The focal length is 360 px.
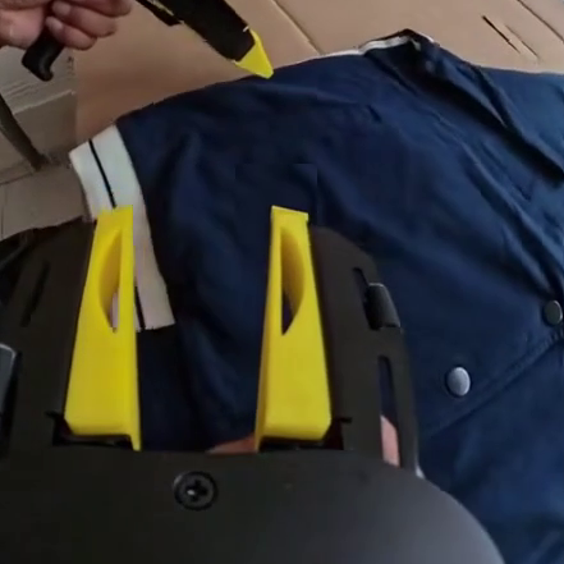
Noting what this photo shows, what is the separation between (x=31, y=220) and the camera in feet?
4.58

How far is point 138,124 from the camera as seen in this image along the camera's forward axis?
0.41m

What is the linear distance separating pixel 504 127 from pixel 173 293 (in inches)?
21.63

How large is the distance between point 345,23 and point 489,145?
34.7cm

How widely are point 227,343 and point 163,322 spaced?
6.7 cm

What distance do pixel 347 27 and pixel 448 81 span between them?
22.0cm

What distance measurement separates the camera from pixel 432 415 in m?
0.34

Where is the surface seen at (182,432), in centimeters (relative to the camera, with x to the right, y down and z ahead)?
(-8.7, 14.5, 31.9)

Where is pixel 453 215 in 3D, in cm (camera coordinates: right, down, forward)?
(21.3, -7.2, 41.9)

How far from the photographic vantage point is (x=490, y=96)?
50.9cm

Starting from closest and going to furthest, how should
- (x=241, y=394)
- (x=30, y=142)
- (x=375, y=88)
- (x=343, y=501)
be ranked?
1. (x=343, y=501)
2. (x=241, y=394)
3. (x=375, y=88)
4. (x=30, y=142)

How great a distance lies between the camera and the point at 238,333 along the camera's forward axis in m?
0.34

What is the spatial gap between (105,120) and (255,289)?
0.34m

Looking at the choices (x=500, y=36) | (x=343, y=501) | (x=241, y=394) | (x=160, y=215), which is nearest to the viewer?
(x=343, y=501)

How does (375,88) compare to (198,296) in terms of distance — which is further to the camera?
(375,88)

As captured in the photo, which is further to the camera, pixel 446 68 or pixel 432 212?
pixel 446 68

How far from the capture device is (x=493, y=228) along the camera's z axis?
1.376 feet

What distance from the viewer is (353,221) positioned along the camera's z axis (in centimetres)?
40.2

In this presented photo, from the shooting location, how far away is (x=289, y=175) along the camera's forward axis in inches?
16.20

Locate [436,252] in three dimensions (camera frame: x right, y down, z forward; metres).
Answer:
(0.178, -0.028, 0.401)

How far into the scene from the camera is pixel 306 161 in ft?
1.38

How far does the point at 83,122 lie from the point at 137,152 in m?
0.14

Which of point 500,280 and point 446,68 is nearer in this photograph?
point 500,280
